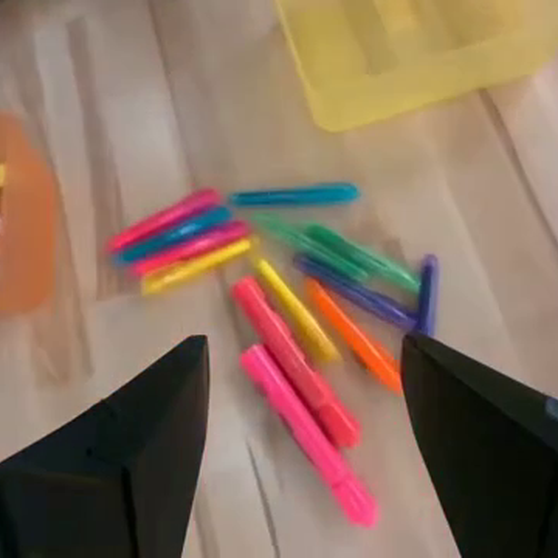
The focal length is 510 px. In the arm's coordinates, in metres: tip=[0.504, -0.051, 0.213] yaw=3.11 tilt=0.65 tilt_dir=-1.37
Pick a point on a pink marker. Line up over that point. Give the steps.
Pink marker: pixel (357, 502)
Spot straight below the gripper: (342, 395)
Gap right in the image ≈ 0.007 m
Gap up in the image ≈ -0.061 m
Image right, in the arm's axes = (cos(yaw), sin(yaw)) = (cos(3.11), sin(3.11)) = (-1.000, 0.032)
Image up, in the arm's axes = (-sin(yaw), cos(yaw)) = (-0.032, -1.000)
Move = gap right · image right + gap up · image up = 0.007 · (-1.000, 0.032) + (-0.061) · (-0.032, -1.000) = (-0.005, 0.061) m
New position = tip + move = (0.504, -0.051) + (-0.005, 0.061) = (0.499, 0.010) m
Length of the move = √((-0.005)² + 0.061²) = 0.061 m
Already lined up (within 0.02 m)? 0.061 ≥ 0.02, so no
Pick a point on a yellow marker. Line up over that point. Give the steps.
Yellow marker: pixel (326, 354)
Spot straight below the gripper: (342, 395)
Gap right in the image ≈ -0.009 m
Gap up in the image ≈ 0.026 m
Image right, in the arm's axes = (cos(yaw), sin(yaw)) = (cos(3.11), sin(3.11)) = (-1.000, 0.032)
Image up, in the arm's axes = (-sin(yaw), cos(yaw)) = (-0.032, -1.000)
Move = gap right · image right + gap up · image up = -0.009 · (-1.000, 0.032) + 0.026 · (-0.032, -1.000) = (0.008, -0.026) m
New position = tip + move = (0.504, -0.051) + (0.008, -0.026) = (0.512, -0.077) m
Length of the move = √(0.008² + (-0.026)²) = 0.027 m
Already lined up (within 0.02 m)? 0.027 ≥ 0.02, so no
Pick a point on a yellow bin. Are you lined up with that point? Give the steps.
Yellow bin: pixel (405, 75)
Spot straight below the gripper: (342, 395)
Gap right in the image ≈ 0.047 m
Gap up in the image ≈ 0.188 m
Image right, in the arm's axes = (cos(yaw), sin(yaw)) = (cos(3.11), sin(3.11)) = (-1.000, 0.032)
Image up, in the arm's axes = (-sin(yaw), cos(yaw)) = (-0.032, -1.000)
Move = gap right · image right + gap up · image up = 0.047 · (-1.000, 0.032) + 0.188 · (-0.032, -1.000) = (-0.053, -0.186) m
New position = tip + move = (0.504, -0.051) + (-0.053, -0.186) = (0.451, -0.237) m
Length of the move = √((-0.053)² + (-0.186)²) = 0.193 m
Lined up (within 0.02 m)? 0.193 ≥ 0.02, so no
